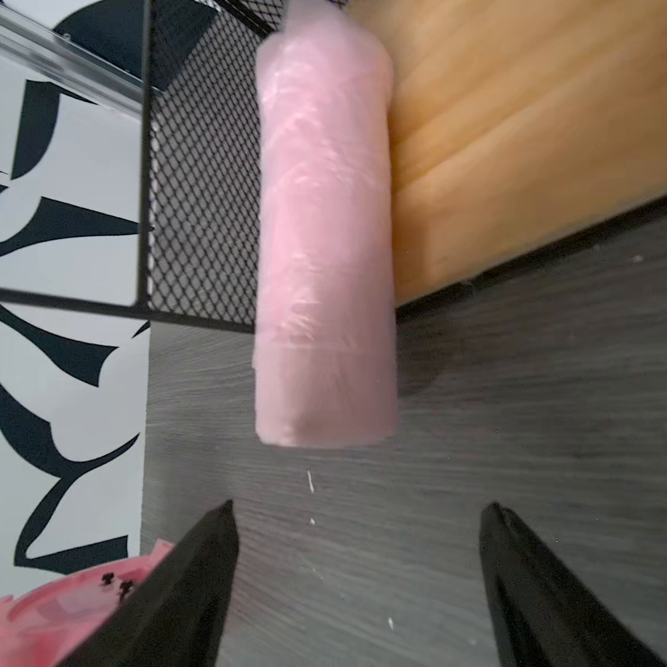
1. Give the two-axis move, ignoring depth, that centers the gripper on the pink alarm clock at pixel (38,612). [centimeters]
18.2 left and 15.1 down
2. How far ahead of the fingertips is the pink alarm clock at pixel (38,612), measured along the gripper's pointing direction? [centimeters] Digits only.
5.9
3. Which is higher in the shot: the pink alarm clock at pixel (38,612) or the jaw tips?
the jaw tips
